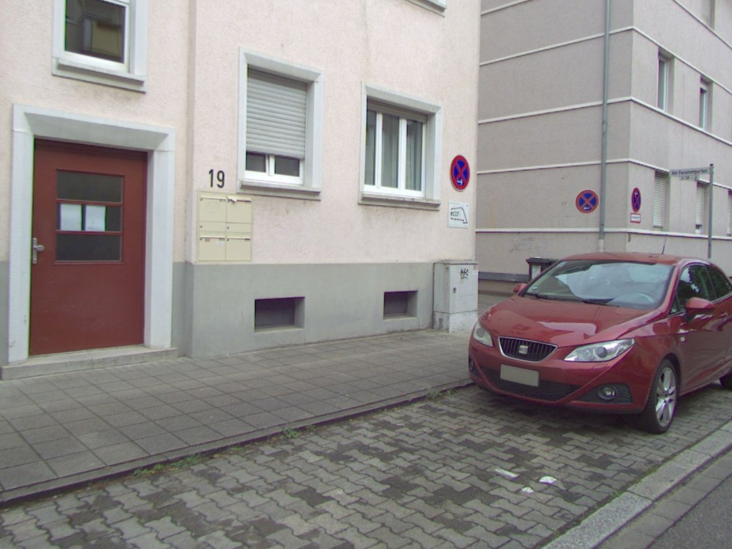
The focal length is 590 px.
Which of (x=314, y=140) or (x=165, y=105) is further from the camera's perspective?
(x=314, y=140)

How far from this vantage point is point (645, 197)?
15109 millimetres

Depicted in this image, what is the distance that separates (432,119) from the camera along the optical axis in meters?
9.76

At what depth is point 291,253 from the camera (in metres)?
7.61

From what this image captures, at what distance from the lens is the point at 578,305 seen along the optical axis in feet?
18.0

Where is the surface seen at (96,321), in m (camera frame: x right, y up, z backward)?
(-2.90, -0.49, -6.10)

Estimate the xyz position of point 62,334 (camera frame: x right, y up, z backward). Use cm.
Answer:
(-313, -61, -584)

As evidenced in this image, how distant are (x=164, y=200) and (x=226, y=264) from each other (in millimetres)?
1006

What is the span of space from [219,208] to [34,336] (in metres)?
2.39

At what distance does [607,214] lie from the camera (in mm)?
14992

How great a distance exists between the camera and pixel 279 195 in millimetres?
7423

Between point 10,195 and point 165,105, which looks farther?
point 165,105

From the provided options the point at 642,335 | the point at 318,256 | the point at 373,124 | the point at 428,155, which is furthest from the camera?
the point at 428,155

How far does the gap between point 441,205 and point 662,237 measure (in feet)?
29.4

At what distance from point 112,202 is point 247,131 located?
190cm

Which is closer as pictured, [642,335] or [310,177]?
[642,335]

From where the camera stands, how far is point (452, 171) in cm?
1003

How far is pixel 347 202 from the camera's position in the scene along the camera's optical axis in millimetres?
8295

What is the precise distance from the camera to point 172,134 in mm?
6404

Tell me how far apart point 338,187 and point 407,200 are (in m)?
1.44

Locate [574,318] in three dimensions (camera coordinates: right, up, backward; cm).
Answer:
(173, -35, -520)

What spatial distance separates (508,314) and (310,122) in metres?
3.84

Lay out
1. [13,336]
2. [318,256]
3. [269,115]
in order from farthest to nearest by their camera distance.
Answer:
[318,256]
[269,115]
[13,336]
